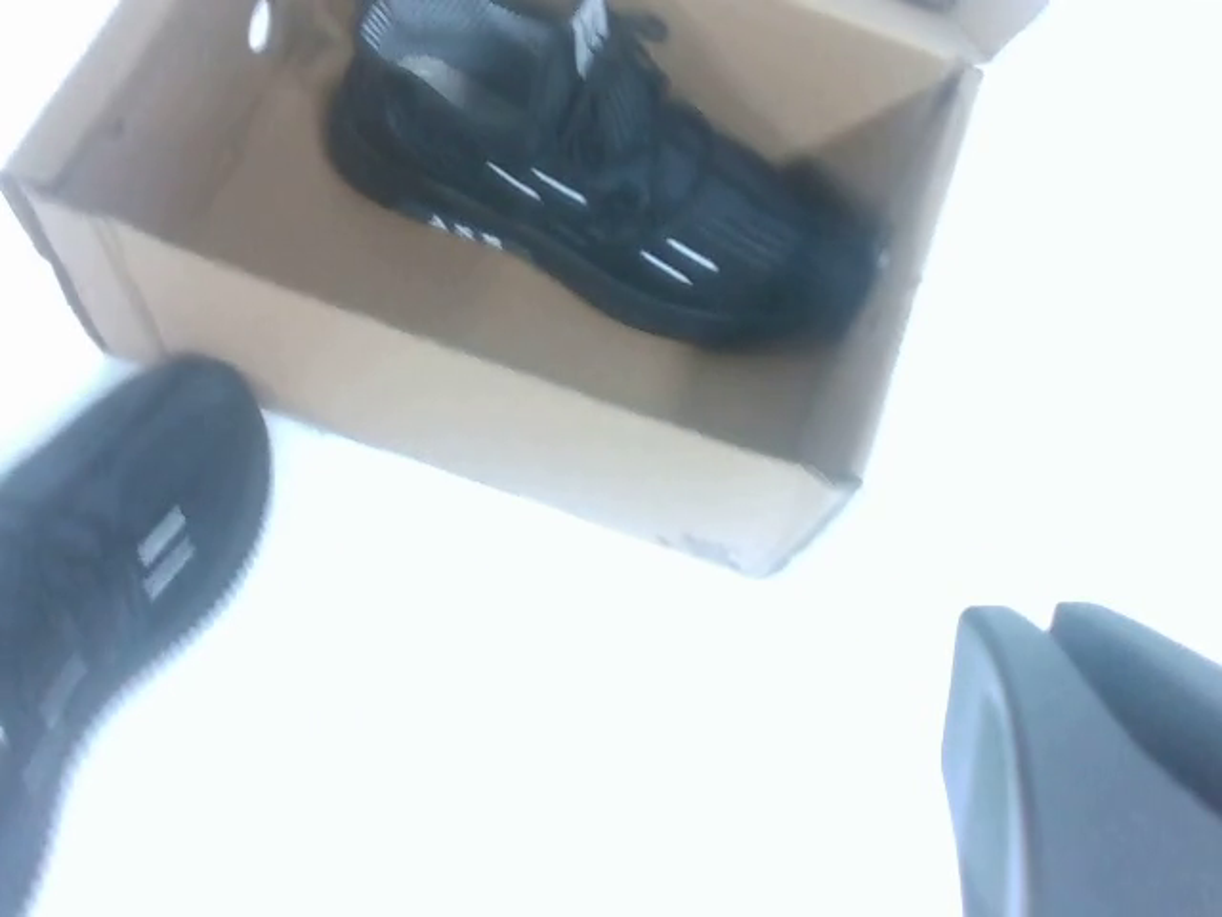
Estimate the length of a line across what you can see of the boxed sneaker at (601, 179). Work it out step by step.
Real size: about 10.5 cm
Edges: (554, 278), (658, 65)
Size in the image = sqrt((658 - 554)^2 + (278 - 65)^2) = 237 px
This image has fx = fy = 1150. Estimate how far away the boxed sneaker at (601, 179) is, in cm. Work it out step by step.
Depth = focal length * real size / size in the image = 1150 * 10.5 / 237 = 50.9 cm
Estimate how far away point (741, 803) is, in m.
0.47
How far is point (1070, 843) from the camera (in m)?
0.07
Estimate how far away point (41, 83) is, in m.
0.58
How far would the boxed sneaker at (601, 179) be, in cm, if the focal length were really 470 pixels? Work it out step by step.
Depth = focal length * real size / size in the image = 470 * 10.5 / 237 = 20.8 cm
